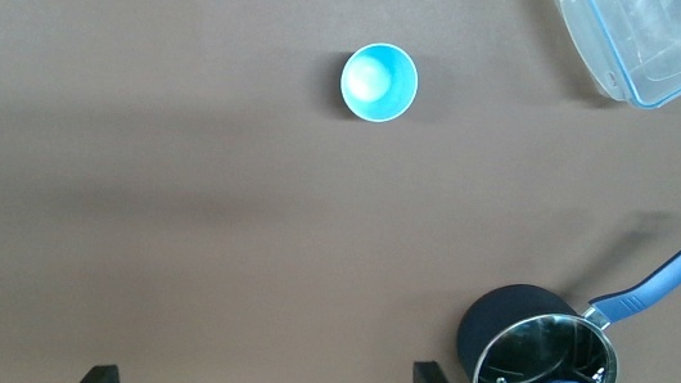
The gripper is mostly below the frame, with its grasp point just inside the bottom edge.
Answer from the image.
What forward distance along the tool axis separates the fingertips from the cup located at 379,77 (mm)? About 414 mm, forward only.
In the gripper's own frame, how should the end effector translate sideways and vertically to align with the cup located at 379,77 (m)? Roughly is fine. Shift 0.10 m to the right and 0.14 m up.
